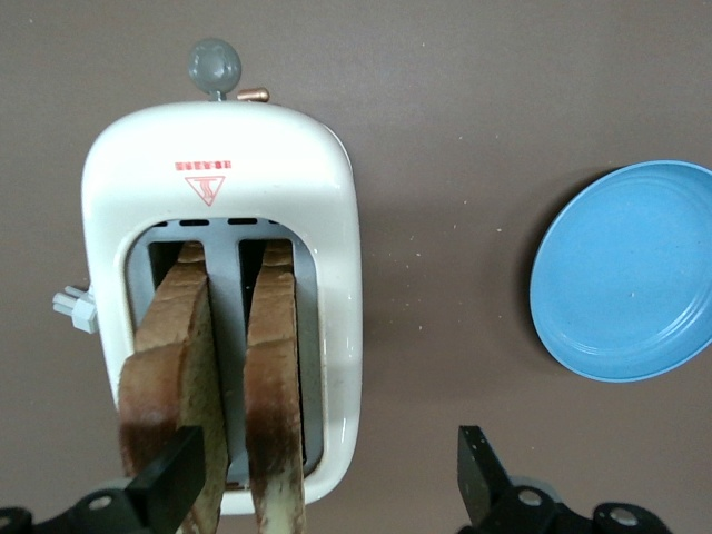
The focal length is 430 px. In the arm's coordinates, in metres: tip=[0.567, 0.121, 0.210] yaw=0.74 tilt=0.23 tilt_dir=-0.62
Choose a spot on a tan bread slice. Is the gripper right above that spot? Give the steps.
Tan bread slice: pixel (273, 423)
Where the gripper would land: (333, 362)
Offset right in the picture: about -0.019 m
Offset up in the picture: about 0.018 m (measured parallel to the ground, though from here the point appears below the landing spot)
Picture right, in the arm's axes = (cos(yaw), sin(yaw)) = (cos(0.74), sin(0.74)) = (0.738, 0.674)
Picture up, in the arm's axes = (-sin(yaw), cos(yaw)) = (-0.674, 0.738)
Move = offset right * picture right + offset up * picture up = -0.019 * (0.738, 0.674) + 0.018 * (-0.674, 0.738) = (-0.026, 0.000) m
New position = tip + move = (0.567, 0.121) + (-0.026, 0.000) = (0.541, 0.121) m
Distance to move = sqrt((-0.026)^2 + 0.000^2) = 0.026 m
Lined up (within 0.02 m)? 0.026 >= 0.02, so no
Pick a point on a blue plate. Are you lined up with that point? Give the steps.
Blue plate: pixel (621, 294)
Where the gripper would land: (333, 362)
Offset right in the picture: about 0.259 m
Offset up in the picture: about -0.034 m (measured parallel to the ground, though from here the point appears above the landing spot)
Picture right, in the arm's axes = (cos(yaw), sin(yaw)) = (cos(0.74), sin(0.74)) = (0.738, 0.674)
Picture up, in the arm's axes = (-sin(yaw), cos(yaw)) = (-0.674, 0.738)
Move = offset right * picture right + offset up * picture up = 0.259 * (0.738, 0.674) + (-0.034) * (-0.674, 0.738) = (0.214, 0.149) m
New position = tip + move = (0.567, 0.121) + (0.214, 0.149) = (0.781, 0.270) m
Distance to move = sqrt(0.214^2 + 0.149^2) = 0.261 m
Lined up (within 0.02 m)? 0.261 >= 0.02, so no
